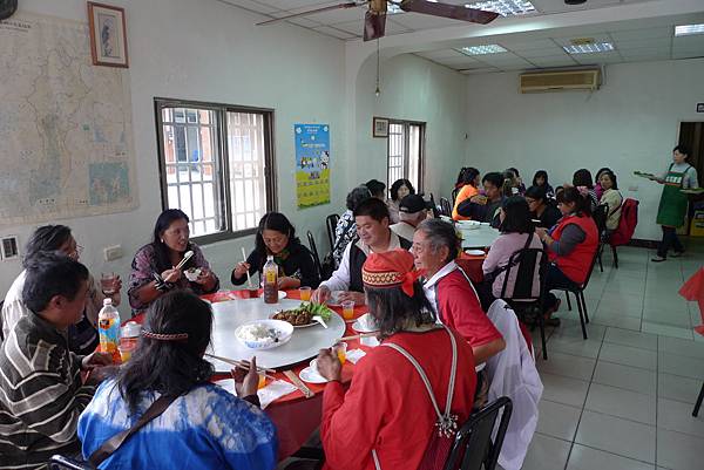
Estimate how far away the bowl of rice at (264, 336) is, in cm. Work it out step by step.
Edge pixels: (234, 333), (293, 333)
True size ≈ 23.9 cm
Size in the image = 293 - 234 = 59 px
Focal length ≈ 470 px
Distance = focal length × true size / size in the image = 470 × 23.9 / 59 = 190.4 cm
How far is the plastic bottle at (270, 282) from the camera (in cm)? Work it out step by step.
Edge pixels: (269, 255), (270, 304)
True size ≈ 25.1 cm
Size in the image = √((270 - 269)² + (304 - 255)²) = 49 px
Distance = focal length × true size / size in the image = 470 × 25.1 / 49 = 240.8 cm
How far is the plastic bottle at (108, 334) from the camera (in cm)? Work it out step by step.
Edge pixels: (111, 298), (112, 361)
True size ≈ 25.3 cm
Size in the image = √((112 - 111)² + (361 - 298)²) = 63 px
Distance = focal length × true size / size in the image = 470 × 25.3 / 63 = 188.7 cm
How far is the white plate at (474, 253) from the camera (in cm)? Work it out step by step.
Edge pixels: (464, 253), (485, 253)
True size ≈ 17.0 cm
Size in the image = 485 - 464 = 21 px
Distance = focal length × true size / size in the image = 470 × 17.0 / 21 = 380.5 cm
